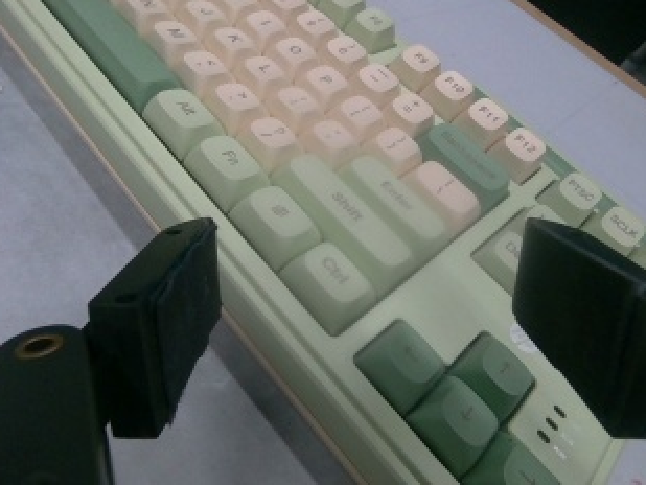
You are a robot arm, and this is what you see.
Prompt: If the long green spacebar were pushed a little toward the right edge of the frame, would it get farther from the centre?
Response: no

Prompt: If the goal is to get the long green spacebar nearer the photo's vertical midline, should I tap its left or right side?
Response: left

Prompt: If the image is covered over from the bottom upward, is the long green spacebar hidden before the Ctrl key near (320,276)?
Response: no

